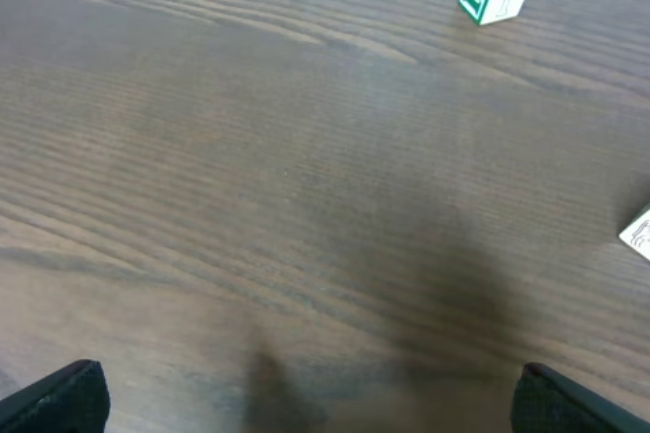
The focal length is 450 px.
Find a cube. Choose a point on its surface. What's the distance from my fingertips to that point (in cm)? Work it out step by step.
Where the fingertips would meet: at (302, 386), depth ≈ 9.5 cm
Cube: at (492, 7), depth ≈ 29.1 cm
Forward = object depth - fingertip depth = 29.1 - 9.5 = 19.6 cm
Right of the fingertips ≈ 12.4 cm
Down from the fingertips ≈ -18.0 cm
Straight-line distance = sqrt(forward^2 + right^2 + down^2) = sqrt(19.6^2 + 12.4^2 + (-18.0)^2) = 29.4 cm
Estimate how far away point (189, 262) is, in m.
0.208
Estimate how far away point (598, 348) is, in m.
0.188
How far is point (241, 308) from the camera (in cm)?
19.7
